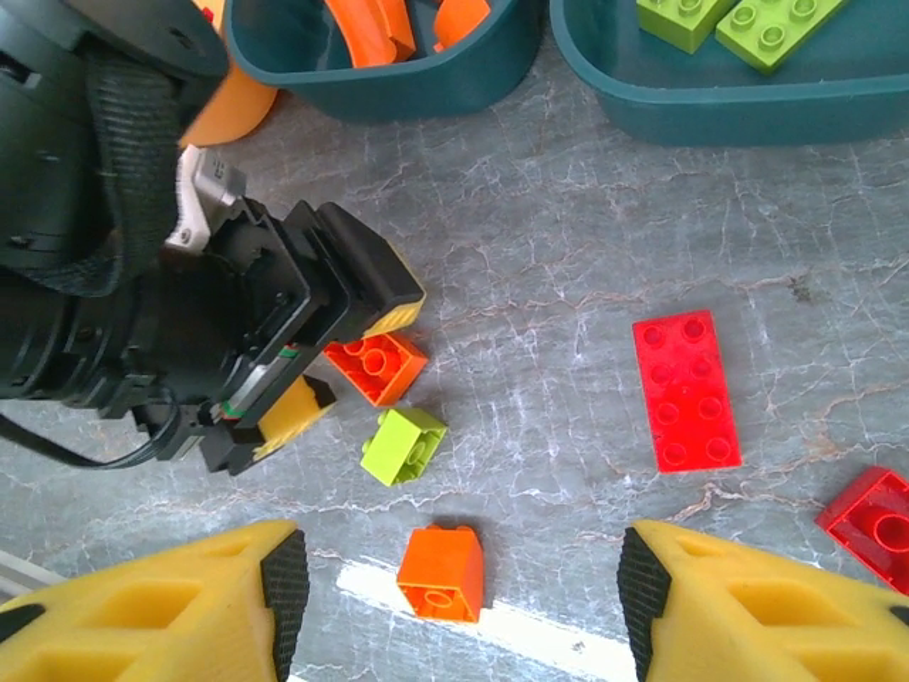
Getting the yellow-green lego at (683, 31) to the green brick at (399, 451) means moving it which way on screen, right or left?
Answer:
left
Moving 30cm along the pointing direction, do the gripper's fingertips undershoot the green brick at (399, 451)?
Answer:
no
Would the fingertips stop short of the yellow-green lego at (683, 31) with the gripper advancing 9cm?
Answer:
yes
Should the yellow-green lego at (683, 31) go down or up in the frame in order to reach the green brick at (399, 451)?
Answer:
down
